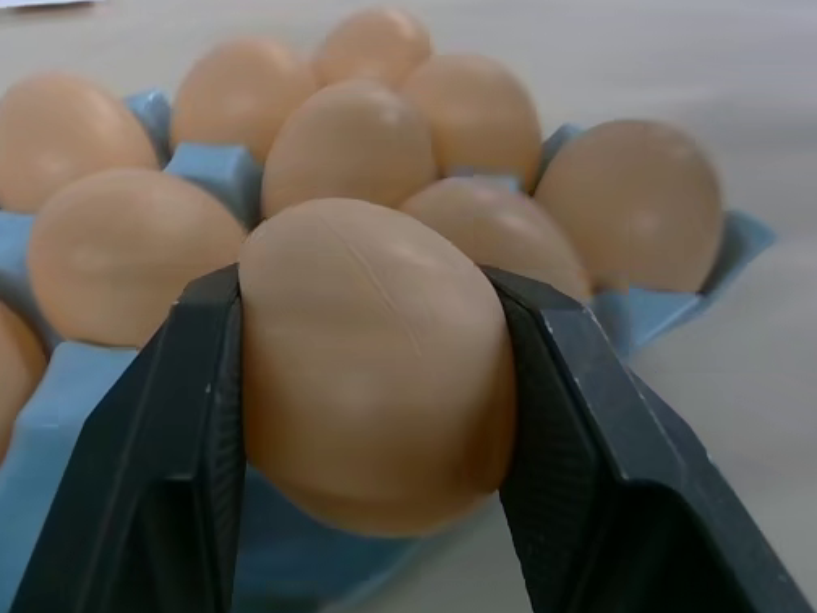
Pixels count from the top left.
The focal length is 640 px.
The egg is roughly 33 mm across.
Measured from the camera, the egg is 76 mm away.
